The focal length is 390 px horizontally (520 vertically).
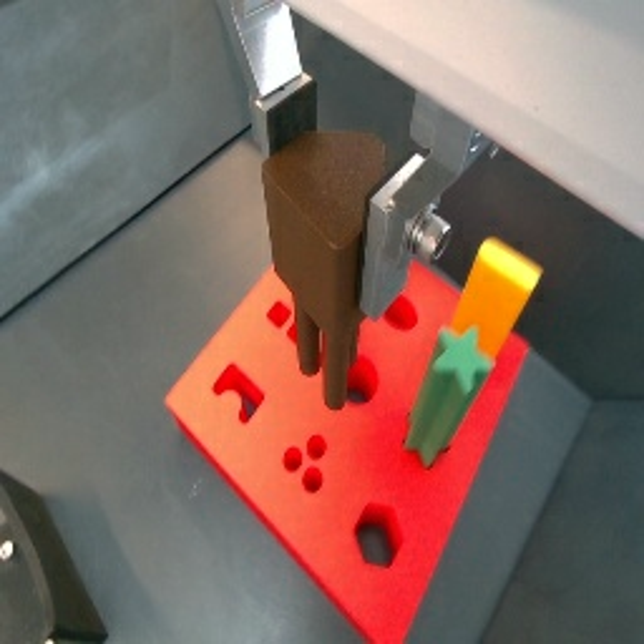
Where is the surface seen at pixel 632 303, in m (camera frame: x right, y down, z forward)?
(0.263, -0.012, 0.322)

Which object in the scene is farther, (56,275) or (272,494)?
(56,275)

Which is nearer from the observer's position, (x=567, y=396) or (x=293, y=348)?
(x=293, y=348)

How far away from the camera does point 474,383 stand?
238mm

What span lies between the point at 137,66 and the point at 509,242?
1.514 feet

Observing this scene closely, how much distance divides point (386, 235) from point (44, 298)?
18.29 inches

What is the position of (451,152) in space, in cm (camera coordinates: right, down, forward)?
(3.5, -3.2, 10.0)

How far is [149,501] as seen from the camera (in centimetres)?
34.7

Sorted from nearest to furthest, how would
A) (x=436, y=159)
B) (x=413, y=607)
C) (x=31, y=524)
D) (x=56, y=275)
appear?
(x=436, y=159), (x=413, y=607), (x=31, y=524), (x=56, y=275)

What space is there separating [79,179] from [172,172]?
107 millimetres

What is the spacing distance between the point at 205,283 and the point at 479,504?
0.328m

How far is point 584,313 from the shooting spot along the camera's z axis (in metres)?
0.354

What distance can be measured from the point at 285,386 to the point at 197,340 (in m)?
0.129

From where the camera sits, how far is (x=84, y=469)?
1.180 ft

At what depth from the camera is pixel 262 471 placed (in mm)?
307

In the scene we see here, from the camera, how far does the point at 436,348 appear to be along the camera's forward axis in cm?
24.9

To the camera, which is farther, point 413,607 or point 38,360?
point 38,360

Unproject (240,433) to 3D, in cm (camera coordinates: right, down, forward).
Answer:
(-6.1, 6.9, 32.0)

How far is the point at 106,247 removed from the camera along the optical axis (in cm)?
47.1

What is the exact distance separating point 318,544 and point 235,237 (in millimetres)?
293

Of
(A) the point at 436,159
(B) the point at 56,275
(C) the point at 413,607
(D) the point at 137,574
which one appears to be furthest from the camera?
(B) the point at 56,275

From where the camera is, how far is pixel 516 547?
328mm

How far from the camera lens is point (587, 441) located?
357 mm
